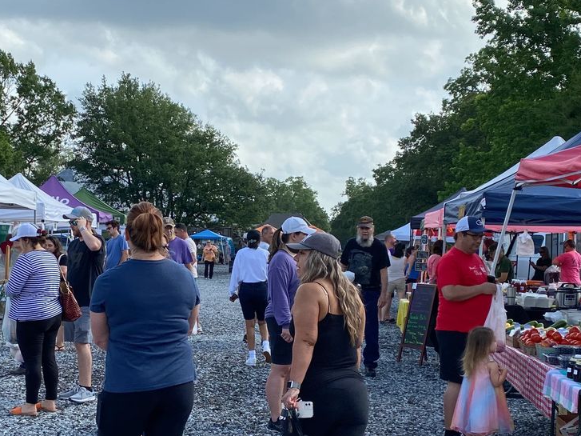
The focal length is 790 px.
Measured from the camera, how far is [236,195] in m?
54.0

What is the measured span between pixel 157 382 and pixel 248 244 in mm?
7457

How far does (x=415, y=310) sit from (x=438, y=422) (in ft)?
14.7

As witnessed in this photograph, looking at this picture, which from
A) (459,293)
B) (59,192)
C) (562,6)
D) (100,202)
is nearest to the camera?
(459,293)

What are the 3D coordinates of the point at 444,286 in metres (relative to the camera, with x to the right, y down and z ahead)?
(1.25, 0.57, 6.57)

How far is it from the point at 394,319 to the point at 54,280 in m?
12.0

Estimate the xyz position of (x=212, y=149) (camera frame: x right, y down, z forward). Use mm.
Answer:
(-5351, -4597, 54343)

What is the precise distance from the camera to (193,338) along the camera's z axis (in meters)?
14.1

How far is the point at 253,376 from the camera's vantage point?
33.8ft

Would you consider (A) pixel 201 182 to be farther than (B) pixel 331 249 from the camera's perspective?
Yes

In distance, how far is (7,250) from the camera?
53.7 feet

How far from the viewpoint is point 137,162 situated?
52.7 m

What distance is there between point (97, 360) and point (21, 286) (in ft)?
13.3

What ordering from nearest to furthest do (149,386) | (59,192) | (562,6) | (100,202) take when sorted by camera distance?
(149,386) → (562,6) → (59,192) → (100,202)

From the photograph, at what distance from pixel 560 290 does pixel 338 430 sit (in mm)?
10085

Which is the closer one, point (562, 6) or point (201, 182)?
point (562, 6)

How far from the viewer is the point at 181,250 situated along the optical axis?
11.3 m

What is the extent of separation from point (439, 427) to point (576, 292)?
21.4 ft

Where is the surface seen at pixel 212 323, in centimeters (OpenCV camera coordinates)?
(-167, 227, 1671)

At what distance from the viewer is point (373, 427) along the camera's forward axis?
7556 millimetres

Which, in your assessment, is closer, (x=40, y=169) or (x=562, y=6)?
(x=562, y=6)

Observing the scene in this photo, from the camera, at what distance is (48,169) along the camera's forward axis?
57.3 m

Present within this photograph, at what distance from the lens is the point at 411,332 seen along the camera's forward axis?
1236 cm
